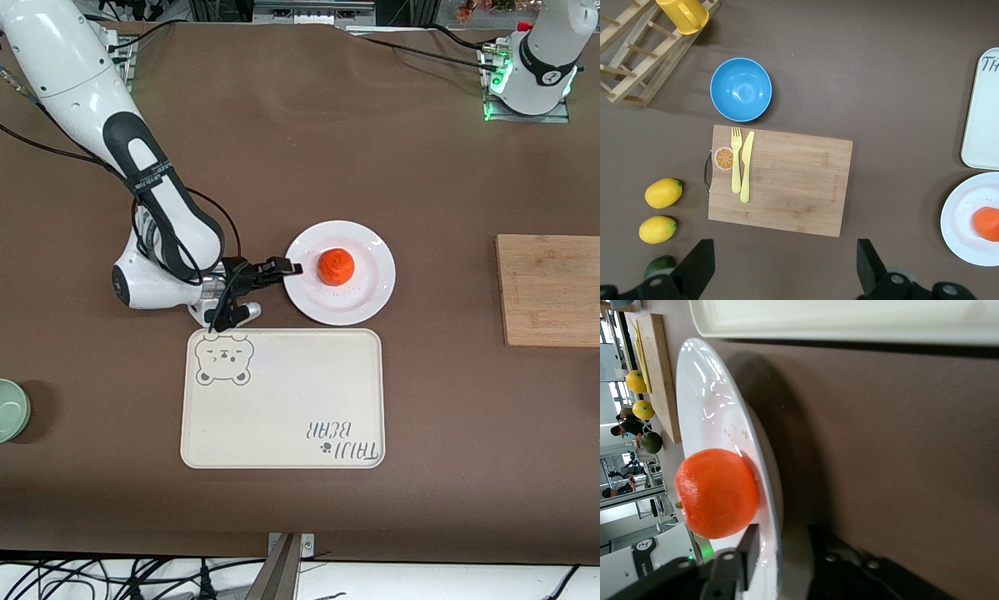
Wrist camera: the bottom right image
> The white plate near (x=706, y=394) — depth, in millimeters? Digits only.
226
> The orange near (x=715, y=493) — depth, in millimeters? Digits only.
179
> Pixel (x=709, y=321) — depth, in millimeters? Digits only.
220
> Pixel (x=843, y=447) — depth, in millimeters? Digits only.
119
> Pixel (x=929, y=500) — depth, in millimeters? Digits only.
88
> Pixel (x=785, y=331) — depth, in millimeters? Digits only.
134
